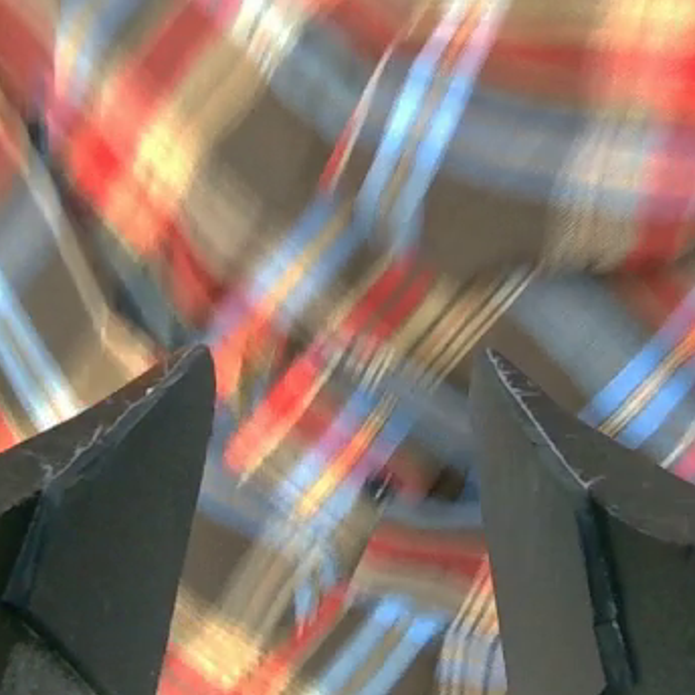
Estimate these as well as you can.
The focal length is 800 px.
### Am I, at my fingertips, closer than 200 mm to the plaid shirt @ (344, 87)?
Yes.

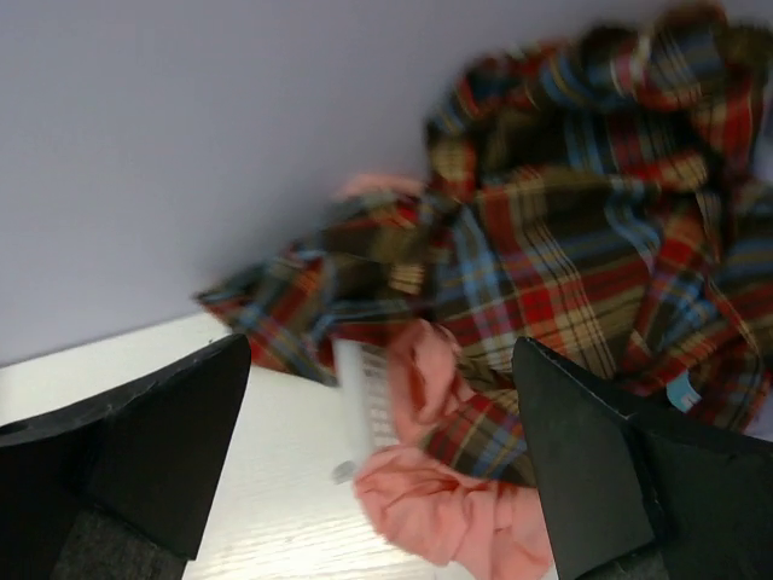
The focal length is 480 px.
### Am I, at my fingertips, closer than 90 mm to the plaid cloth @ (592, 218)?
No.

